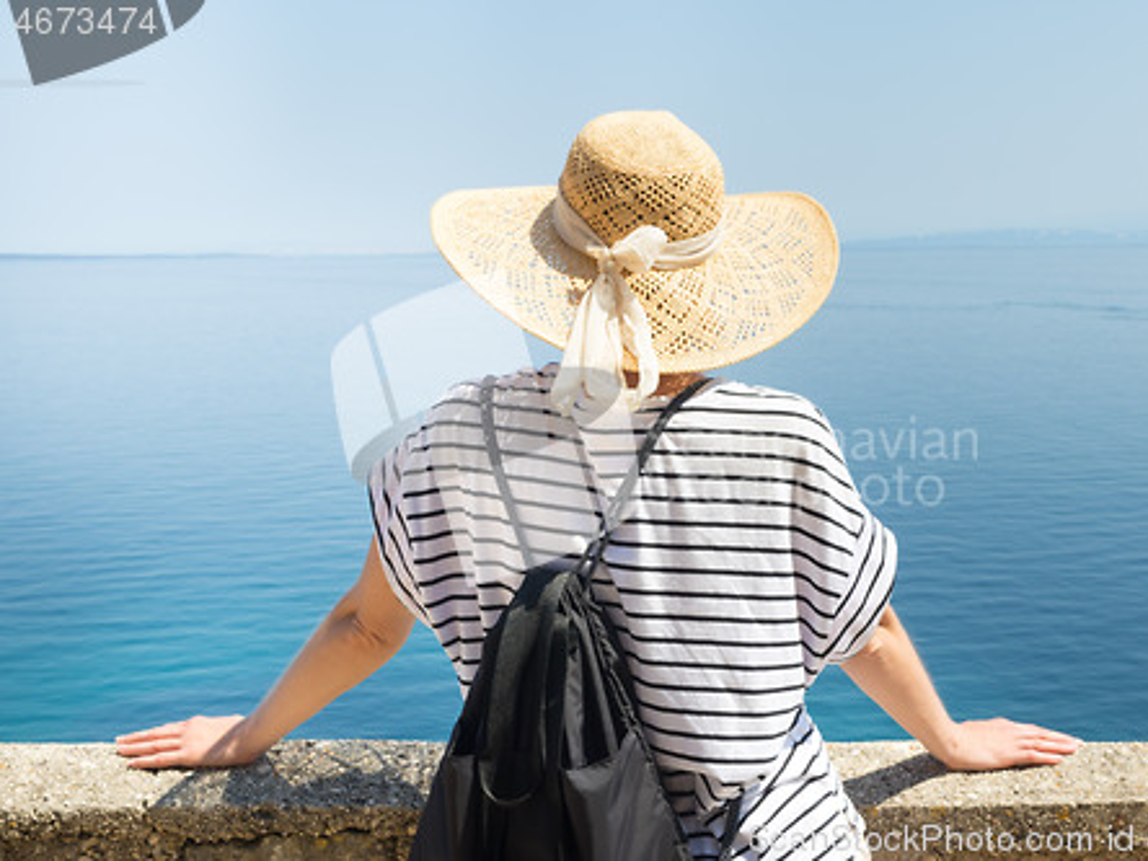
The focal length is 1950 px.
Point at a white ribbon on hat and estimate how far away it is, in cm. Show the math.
Location: (616, 308)
Edge pixels: (567, 414), (642, 226)
Size in the image = √((642 - 567)² + (414 - 226)²) = 202 px
Real size ≈ 20.2 cm
Depth = focal length × real size / size in the image = 1950 × 20.2 / 202 = 195.0 cm
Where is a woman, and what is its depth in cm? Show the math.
Location: (694, 523)
Edge pixels: (539, 190), (771, 857)
Size in the image = √((771 - 539)² + (857 - 190)²) = 706 px
Real size ≈ 71.7 cm
Depth = focal length × real size / size in the image = 1950 × 71.7 / 706 = 198.0 cm
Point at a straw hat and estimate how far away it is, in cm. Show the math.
Location: (624, 210)
Edge pixels: (433, 221), (836, 267)
Size in the image = √((836 - 433)² + (267 - 221)²) = 406 px
Real size ≈ 42.0 cm
Depth = focal length × real size / size in the image = 1950 × 42.0 / 406 = 201.7 cm
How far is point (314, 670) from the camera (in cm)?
224.3
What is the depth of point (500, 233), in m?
2.07
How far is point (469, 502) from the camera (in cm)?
199.3
